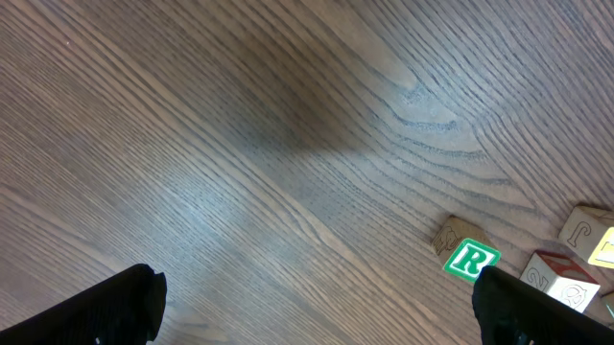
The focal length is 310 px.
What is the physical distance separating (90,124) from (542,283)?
14.23 inches

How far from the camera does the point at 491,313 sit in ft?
0.27

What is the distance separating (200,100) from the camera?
0.22 meters

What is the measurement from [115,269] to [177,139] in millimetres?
149

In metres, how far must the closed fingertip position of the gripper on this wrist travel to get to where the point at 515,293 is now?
0.06

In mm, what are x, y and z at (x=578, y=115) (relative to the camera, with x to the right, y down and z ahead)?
(180, -39, 205)

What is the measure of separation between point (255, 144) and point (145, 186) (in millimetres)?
100

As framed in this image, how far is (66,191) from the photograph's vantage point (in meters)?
0.26

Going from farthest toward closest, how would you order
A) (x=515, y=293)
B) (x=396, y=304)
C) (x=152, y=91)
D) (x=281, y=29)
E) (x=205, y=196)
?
(x=396, y=304)
(x=205, y=196)
(x=152, y=91)
(x=281, y=29)
(x=515, y=293)

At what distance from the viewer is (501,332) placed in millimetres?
81

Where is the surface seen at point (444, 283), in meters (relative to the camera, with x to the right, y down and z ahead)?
(0.115, 0.093, 0.263)

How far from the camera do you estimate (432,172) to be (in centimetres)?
22.8

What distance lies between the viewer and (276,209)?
250 millimetres

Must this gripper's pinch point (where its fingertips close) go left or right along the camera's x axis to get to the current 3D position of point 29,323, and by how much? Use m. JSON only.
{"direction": "left", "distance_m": 0.054}

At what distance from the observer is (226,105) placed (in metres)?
0.22

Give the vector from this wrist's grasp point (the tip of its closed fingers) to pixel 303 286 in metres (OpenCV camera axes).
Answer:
(-0.004, 0.066, 0.180)

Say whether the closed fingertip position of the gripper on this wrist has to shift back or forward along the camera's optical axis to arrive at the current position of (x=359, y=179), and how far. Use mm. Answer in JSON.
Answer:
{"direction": "forward", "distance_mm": 140}

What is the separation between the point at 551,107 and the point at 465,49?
0.234 feet

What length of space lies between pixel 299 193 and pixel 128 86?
14.7 cm

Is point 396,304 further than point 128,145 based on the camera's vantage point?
Yes

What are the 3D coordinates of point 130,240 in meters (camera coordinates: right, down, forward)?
(-0.156, 0.059, 0.272)

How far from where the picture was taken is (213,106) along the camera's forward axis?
224 millimetres

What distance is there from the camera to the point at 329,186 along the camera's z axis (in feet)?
0.78

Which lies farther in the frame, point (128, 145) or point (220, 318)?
point (220, 318)

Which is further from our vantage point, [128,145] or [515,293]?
[128,145]

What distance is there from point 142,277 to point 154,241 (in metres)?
0.21

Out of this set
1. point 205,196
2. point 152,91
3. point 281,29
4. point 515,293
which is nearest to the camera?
point 515,293
